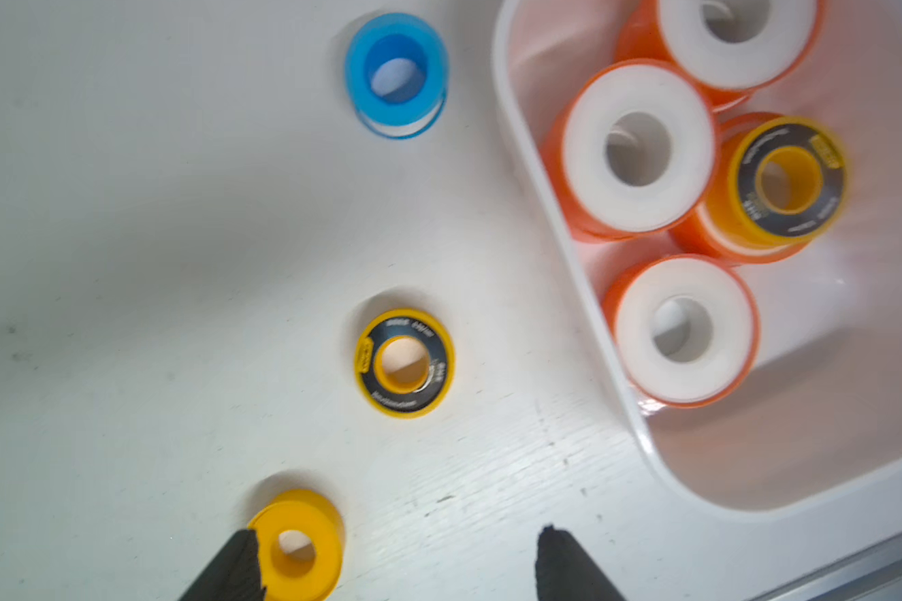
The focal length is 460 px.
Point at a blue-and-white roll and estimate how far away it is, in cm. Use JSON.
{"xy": [395, 69], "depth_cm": 25.6}
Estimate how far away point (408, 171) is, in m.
0.258
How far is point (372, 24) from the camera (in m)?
0.236
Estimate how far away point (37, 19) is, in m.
0.265
